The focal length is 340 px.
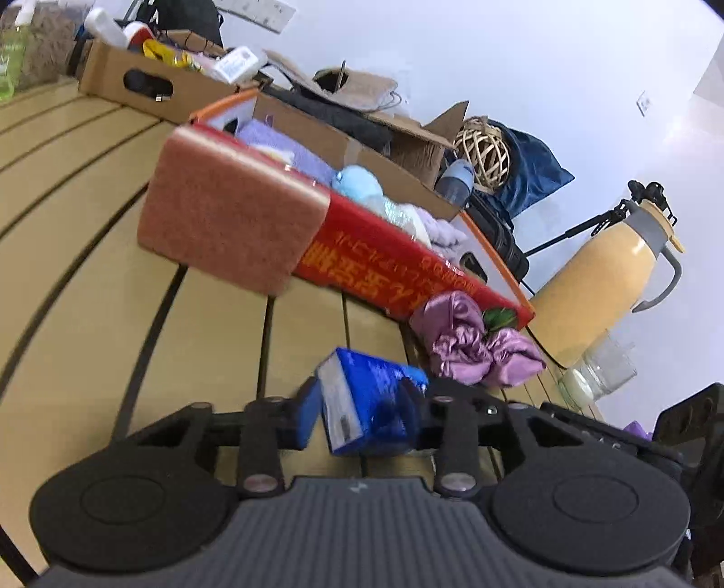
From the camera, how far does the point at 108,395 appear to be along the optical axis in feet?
0.342

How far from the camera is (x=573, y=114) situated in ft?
2.810

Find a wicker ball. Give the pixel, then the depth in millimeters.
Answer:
(482, 152), 791 millimeters

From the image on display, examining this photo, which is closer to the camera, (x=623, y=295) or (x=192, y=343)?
(x=192, y=343)

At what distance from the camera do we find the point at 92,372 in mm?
105

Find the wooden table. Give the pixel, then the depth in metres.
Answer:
[82,253], 0.138 metres

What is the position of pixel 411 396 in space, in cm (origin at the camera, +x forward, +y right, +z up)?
(11.6, 1.8, -3.4)

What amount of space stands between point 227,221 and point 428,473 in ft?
0.592

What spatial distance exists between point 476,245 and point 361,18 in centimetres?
74.5

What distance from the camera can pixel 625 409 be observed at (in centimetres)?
152.7

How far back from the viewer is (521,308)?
0.280 metres

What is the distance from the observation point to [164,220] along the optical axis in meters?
0.158

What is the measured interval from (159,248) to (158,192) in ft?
0.116

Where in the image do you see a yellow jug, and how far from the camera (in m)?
[602, 276], 0.411 m

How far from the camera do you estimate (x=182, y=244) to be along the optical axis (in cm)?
17.0

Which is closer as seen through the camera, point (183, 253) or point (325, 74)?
point (183, 253)

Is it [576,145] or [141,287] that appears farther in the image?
[576,145]

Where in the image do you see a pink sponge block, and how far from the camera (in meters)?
[231,217], 0.165 meters

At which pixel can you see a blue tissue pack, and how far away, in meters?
[367,400], 0.149 meters

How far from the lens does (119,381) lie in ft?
0.365

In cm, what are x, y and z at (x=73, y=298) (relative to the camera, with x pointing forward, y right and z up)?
(11.8, -13.8, 0.2)

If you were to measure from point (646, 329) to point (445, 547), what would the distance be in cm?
222.0

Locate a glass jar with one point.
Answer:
[597,376]
